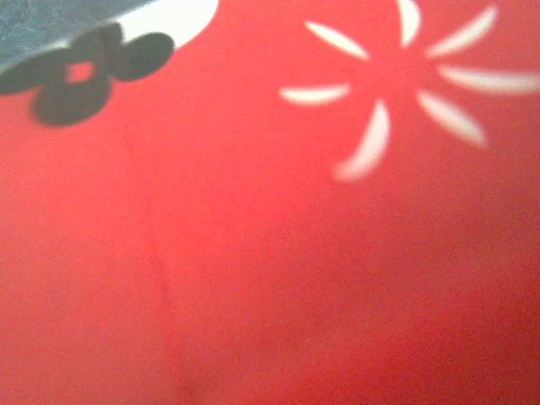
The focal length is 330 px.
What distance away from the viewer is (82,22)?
0.697 ft
